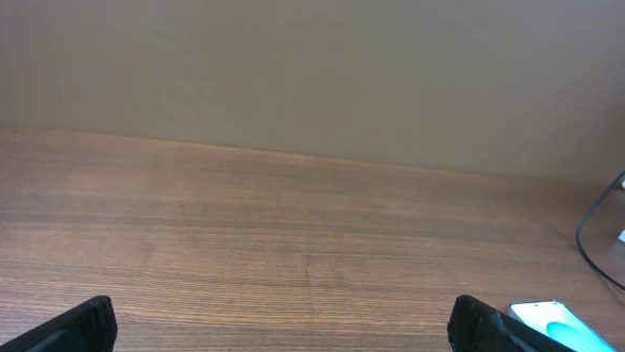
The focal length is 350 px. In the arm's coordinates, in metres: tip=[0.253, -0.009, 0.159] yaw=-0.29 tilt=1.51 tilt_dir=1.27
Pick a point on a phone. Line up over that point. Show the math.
Phone: at (547, 317)
Where the gripper would land: below the image
Error right in the image ≈ 0.293 m
Error up in the image ≈ 0.173 m
Image right, in the arm's axes = (cos(yaw), sin(yaw)) = (cos(-0.29), sin(-0.29)) = (0.958, -0.286)
Image up, in the arm's axes = (-sin(yaw), cos(yaw)) = (0.286, 0.958)
Move = error right * image right + error up * image up = 0.293 * (0.958, -0.286) + 0.173 * (0.286, 0.958) = (0.330, 0.082) m
Target = tip + move = (0.253, -0.009) + (0.330, 0.082) = (0.583, 0.073) m
Distance to move = sqrt(0.330^2 + 0.082^2) = 0.340 m
Lined up already (within 0.02 m)? 0.340 >= 0.02, so no
